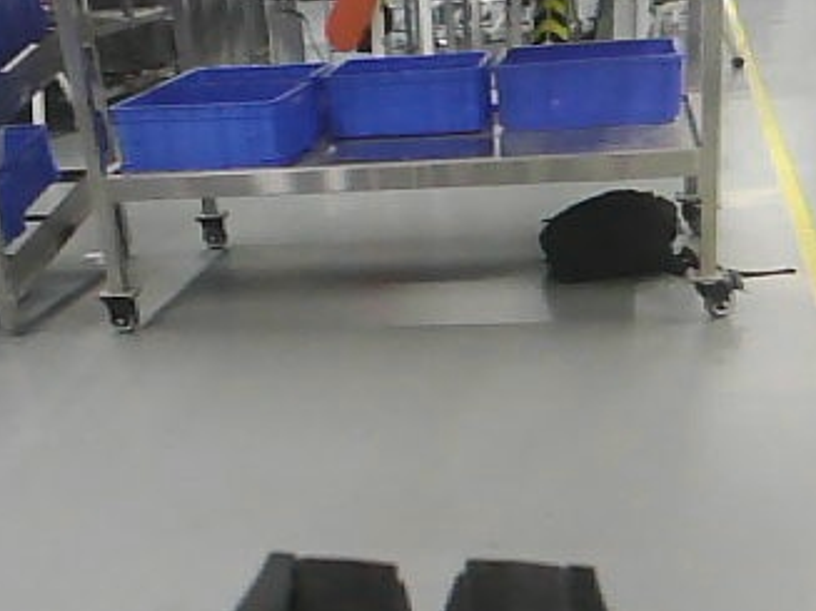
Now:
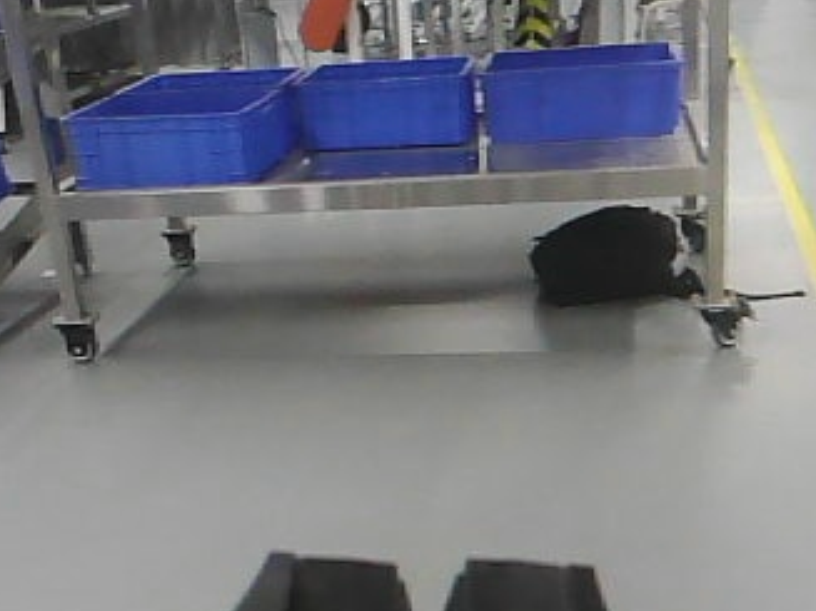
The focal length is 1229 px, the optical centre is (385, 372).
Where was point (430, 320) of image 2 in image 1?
[447, 296]
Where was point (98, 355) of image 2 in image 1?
[139, 326]
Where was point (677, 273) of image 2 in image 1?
[676, 252]
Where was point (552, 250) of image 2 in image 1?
[560, 231]
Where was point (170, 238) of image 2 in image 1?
[204, 222]
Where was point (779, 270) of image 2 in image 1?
[772, 249]
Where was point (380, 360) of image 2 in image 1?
[400, 331]
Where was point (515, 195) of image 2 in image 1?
[524, 177]
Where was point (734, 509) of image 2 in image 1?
[719, 457]
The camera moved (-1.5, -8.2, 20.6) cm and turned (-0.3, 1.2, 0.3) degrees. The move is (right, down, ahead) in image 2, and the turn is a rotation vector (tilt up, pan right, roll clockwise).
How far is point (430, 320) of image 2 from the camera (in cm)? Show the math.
In image 1: (447, 296)
Lens distortion: small
Without the rotation = (447, 296) rotated by (0.3, -1.2, -0.3) degrees = (421, 289)
Disparity in y = 289 - 320 = -31 px
Pixels from centre = 289 - 372 = -83 px
Depth = (focal length · move down - pixels from centre · move ahead) / disparity = (1229 · (-8.2) - (-83) · 20.6) / (-31) = (-10077.8 - (-1709.8)) / (-31) = -8368 / (-31) = 269.9 cm
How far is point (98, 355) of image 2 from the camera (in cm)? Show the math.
In image 1: (139, 326)
Lens distortion: small
Without the rotation = (139, 326) rotated by (0.3, -1.2, -0.3) degrees = (112, 321)
Disparity in y = 321 - 355 = -34 px
Pixels from centre = 321 - 372 = -51 px
Depth = (focal length · move down - pixels from centre · move ahead) / disparity = (1229 · (-8.2) - (-51) · 20.6) / (-34) = (-10077.8 - (-1050.6)) / (-34) = -9027.2 / (-34) = 265.5 cm
